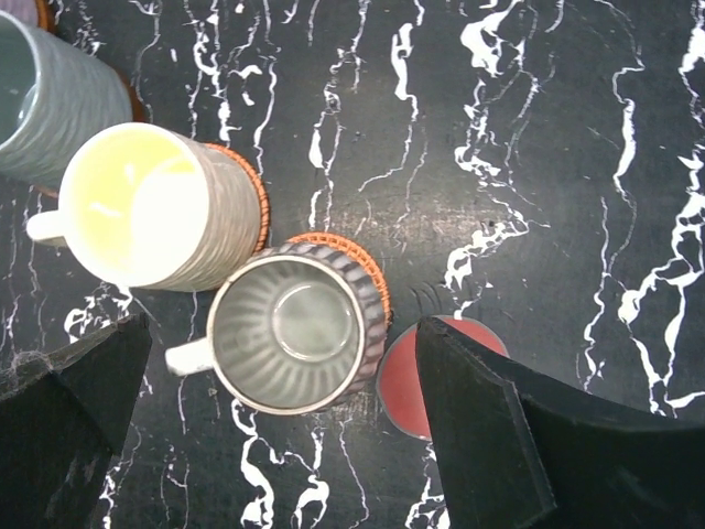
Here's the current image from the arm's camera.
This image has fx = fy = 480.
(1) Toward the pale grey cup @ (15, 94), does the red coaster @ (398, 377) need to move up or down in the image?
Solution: up
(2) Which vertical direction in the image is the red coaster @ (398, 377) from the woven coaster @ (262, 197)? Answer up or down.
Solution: down
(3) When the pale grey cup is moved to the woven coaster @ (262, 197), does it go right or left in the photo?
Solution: right
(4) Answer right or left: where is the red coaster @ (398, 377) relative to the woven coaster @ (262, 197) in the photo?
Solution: right
